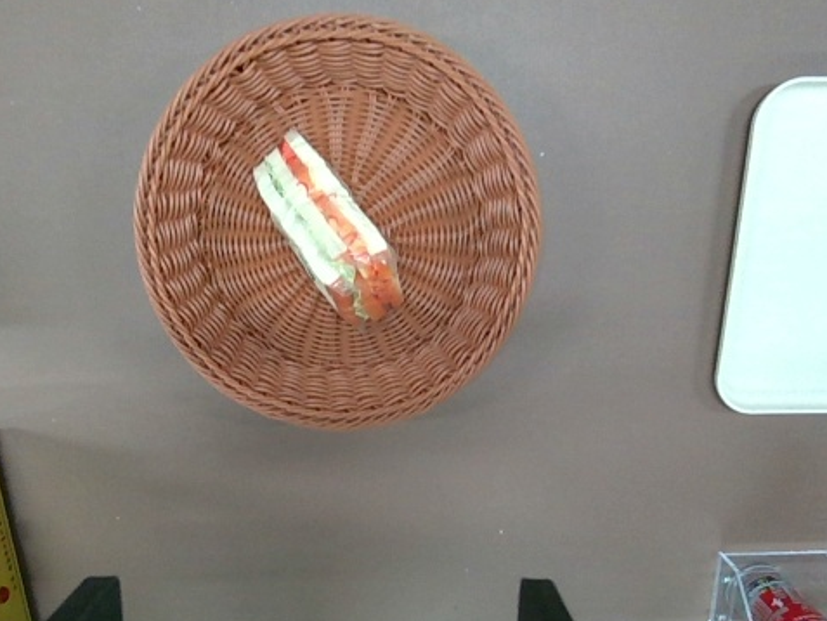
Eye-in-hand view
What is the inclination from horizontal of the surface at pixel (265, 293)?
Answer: about 3 degrees
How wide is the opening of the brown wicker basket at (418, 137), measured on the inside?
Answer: about 276 mm
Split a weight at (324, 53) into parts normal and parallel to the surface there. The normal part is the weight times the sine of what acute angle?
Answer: about 36 degrees
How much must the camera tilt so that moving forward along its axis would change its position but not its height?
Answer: about 79 degrees
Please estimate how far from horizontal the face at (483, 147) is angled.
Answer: about 60 degrees
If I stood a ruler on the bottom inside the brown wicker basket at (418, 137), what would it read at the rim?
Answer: about 45 mm
